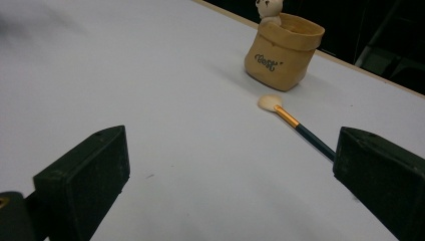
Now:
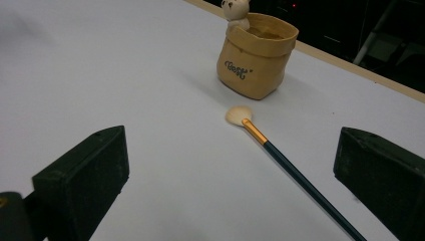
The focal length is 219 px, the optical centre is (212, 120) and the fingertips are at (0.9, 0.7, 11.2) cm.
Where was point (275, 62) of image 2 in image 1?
[303, 56]
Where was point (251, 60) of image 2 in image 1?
[282, 53]
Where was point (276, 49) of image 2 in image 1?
[306, 44]
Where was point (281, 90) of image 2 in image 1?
[302, 85]
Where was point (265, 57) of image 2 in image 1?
[295, 51]
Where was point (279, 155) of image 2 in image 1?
[312, 137]
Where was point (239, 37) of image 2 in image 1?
[272, 32]
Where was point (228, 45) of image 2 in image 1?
[259, 40]
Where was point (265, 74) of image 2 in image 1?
[293, 67]
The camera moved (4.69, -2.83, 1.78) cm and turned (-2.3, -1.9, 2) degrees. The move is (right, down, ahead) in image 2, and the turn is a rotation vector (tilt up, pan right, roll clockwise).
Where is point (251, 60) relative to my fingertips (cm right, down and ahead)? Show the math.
In image 1: (282, 53)
Lens distortion: small
With the camera's turn undone = (282, 53) rotated by (2.3, 1.9, -2) degrees = (288, 40)
Parallax in x = 288 − 251 = 37 px
Pixels from centre = 288 − 212 = 76 px
Depth = (focal length × move right − pixels from centre × move ahead) ÷ parallax = (219 × 4.69 − 76 × 1.78) ÷ 37 = (1027.11 − 135.28) ÷ 37 = 891.83 ÷ 37 = 24.1 cm
Right of the camera = (x − centre x) × depth ÷ focal length = (251 − 212) × 24.1 ÷ 219 = 4.3 cm
Down from the camera = (y − centre y) × depth ÷ focal length = (60 − 120) × 24.1 ÷ 219 = -6.6 cm
From the fingertips = (right, down, depth) − fingertips = (4.3, -6.6, 24.1) − (0.9, 0.7, 11.2) = (3.4, -7.3, 12.9) cm
Is that point where the fingertips would close? no
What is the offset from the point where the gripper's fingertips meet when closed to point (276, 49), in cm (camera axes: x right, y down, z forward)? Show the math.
In image 1: (306, 44)
Lens distortion: small
With the camera's turn undone = (306, 44) rotated by (2.3, 1.9, -2) degrees = (313, 29)
Parallax in x = 313 − 276 = 37 px
Pixels from centre = 313 − 212 = 101 px
Depth = (focal length × move right − pixels from centre × move ahead) ÷ parallax = (219 × 4.69 − 101 × 1.78) ÷ 37 = (1027.11 − 179.78) ÷ 37 = 847.33 ÷ 37 = 22.9 cm
Right of the camera = (x − centre x) × depth ÷ focal length = (276 − 212) × 22.9 ÷ 219 = 6.7 cm
Down from the camera = (y − centre y) × depth ÷ focal length = (49 − 120) × 22.9 ÷ 219 = -7.4 cm
From the fingertips = (right, down, depth) − fingertips = (6.7, -7.4, 22.9) − (0.9, 0.7, 11.2) = (5.8, -8.1, 11.7) cm
Is that point where the fingertips would close? no
